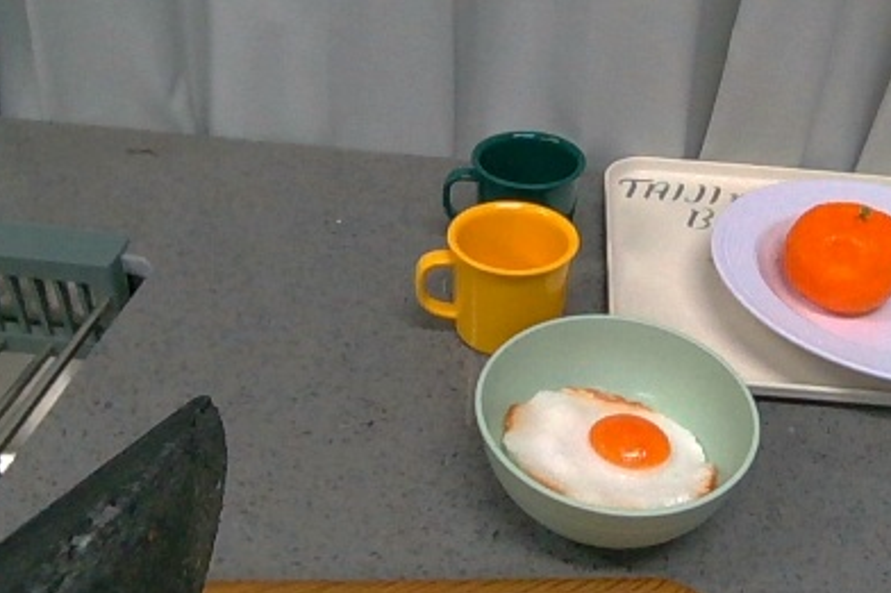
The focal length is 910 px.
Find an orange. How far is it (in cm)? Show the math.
Location: (844, 257)
Edges: (820, 304), (869, 207)
Apparent size = sqrt((869 - 820)**2 + (304 - 207)**2) = 109 px
Real size ~ 7.1 cm
Depth = focal length * real size / apparent size = 910 * 7.1 / 109 = 59.3 cm
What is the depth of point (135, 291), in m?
0.587
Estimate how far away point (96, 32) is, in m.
0.724
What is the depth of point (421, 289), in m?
0.544
